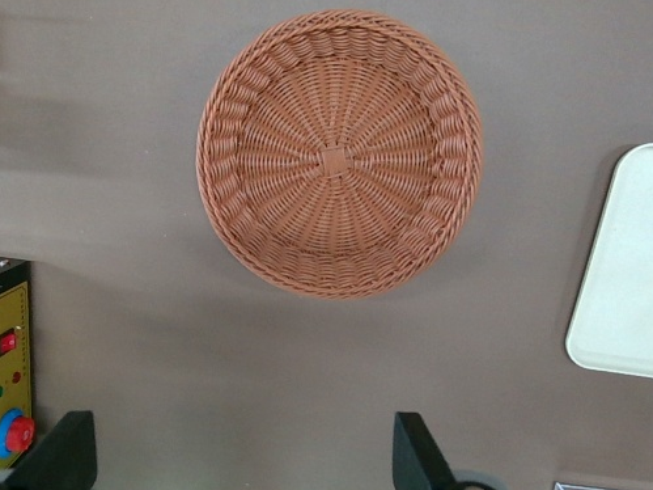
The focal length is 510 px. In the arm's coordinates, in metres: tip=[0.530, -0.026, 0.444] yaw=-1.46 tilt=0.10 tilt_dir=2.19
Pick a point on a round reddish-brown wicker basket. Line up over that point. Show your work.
Round reddish-brown wicker basket: pixel (342, 151)
Where the gripper would land: (305, 223)
Offset right in the image ≈ 0.039 m
Offset up in the image ≈ 0.080 m
Image right, in the arm's axes = (cos(yaw), sin(yaw)) = (cos(-1.46), sin(-1.46)) = (0.111, -0.994)
Image up, in the arm's axes = (-sin(yaw), cos(yaw)) = (0.994, 0.111)
Move = offset right * image right + offset up * image up = 0.039 * (0.111, -0.994) + 0.080 * (0.994, 0.111) = (0.084, -0.030) m
New position = tip + move = (0.530, -0.026) + (0.084, -0.030) = (0.614, -0.056) m
Length of the move = sqrt(0.084^2 + (-0.030)^2) = 0.089 m
Lined up before the move (within 0.02 m)? 0.089 >= 0.02, so no
